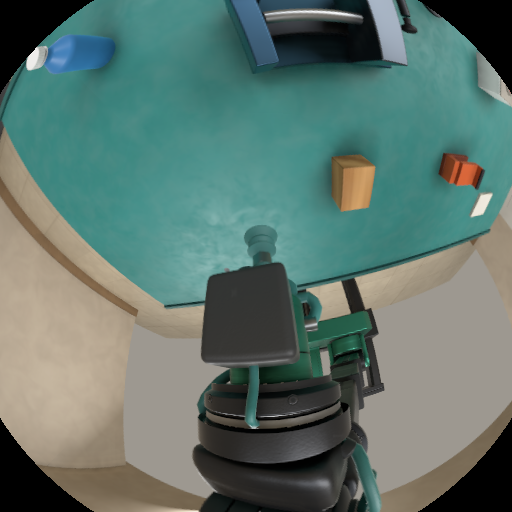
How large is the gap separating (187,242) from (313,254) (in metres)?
0.298

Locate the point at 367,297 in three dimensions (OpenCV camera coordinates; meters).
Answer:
(1.938, 0.721, 2.711)

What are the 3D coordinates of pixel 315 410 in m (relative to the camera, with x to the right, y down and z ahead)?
(0.021, 0.054, 0.045)

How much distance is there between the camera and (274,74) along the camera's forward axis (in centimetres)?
14.9

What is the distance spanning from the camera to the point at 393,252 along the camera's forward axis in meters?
0.444

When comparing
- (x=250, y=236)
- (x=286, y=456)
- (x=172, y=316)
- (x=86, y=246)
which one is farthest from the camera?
(x=172, y=316)

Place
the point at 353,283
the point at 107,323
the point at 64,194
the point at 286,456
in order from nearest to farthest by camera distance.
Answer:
the point at 286,456, the point at 64,194, the point at 353,283, the point at 107,323

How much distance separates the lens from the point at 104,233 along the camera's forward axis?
0.336 metres

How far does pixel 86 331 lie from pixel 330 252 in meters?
3.023

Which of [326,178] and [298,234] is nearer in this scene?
[326,178]

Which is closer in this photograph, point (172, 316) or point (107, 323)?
point (107, 323)

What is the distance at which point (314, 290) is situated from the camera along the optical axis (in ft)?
7.573

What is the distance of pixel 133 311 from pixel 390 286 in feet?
14.691

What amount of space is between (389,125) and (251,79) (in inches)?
8.82

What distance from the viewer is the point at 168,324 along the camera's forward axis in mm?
3312

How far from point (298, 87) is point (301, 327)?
0.884 feet

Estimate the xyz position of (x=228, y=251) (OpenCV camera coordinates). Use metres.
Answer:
(-0.062, -0.010, 0.412)

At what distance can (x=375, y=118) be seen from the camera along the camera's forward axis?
0.595ft

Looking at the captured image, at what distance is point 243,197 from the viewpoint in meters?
0.303

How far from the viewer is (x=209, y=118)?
194 millimetres

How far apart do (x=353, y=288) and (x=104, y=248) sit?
4.154 feet

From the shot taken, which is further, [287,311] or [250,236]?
[250,236]

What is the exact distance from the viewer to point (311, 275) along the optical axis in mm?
508
